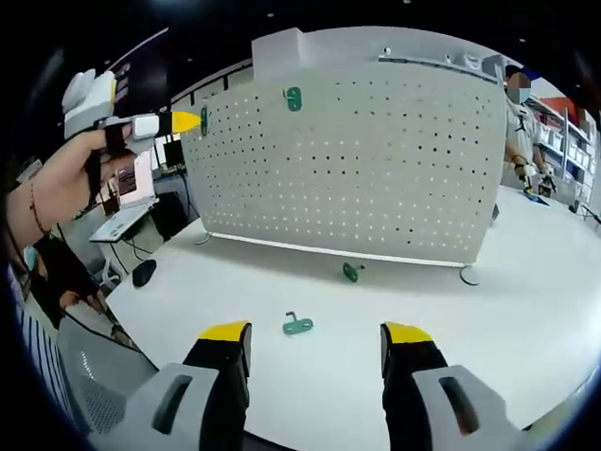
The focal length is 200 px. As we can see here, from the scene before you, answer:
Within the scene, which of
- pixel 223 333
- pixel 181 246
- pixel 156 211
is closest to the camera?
pixel 223 333

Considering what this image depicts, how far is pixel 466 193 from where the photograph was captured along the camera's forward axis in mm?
255

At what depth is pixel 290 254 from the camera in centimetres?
44.3

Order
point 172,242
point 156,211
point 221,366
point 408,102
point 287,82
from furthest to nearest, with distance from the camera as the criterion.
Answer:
point 156,211 > point 172,242 > point 287,82 > point 408,102 > point 221,366

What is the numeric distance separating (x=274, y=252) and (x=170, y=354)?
318 millimetres

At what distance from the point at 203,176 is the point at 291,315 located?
0.40 meters

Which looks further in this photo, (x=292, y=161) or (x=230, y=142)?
(x=230, y=142)

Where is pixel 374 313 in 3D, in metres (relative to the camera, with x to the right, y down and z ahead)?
(0.115, 0.138, 0.278)

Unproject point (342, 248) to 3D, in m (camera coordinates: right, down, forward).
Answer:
(0.088, 0.049, 0.414)

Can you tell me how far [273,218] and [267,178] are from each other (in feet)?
0.30

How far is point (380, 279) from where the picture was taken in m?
0.34

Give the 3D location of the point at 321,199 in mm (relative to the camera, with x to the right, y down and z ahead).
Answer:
(39, -49, 375)

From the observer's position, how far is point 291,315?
0.983ft

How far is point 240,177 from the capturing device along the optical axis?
1.384 feet

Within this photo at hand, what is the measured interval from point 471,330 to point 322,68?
19.13 inches

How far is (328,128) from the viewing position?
30.3 cm

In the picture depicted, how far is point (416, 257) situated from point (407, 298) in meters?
0.10

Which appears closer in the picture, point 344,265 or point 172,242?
point 344,265

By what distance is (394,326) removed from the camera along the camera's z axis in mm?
84

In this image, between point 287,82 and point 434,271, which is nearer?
point 287,82

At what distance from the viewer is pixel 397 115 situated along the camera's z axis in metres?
0.25

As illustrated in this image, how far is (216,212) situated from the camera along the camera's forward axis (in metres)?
0.51

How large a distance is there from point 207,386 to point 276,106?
37.8 centimetres
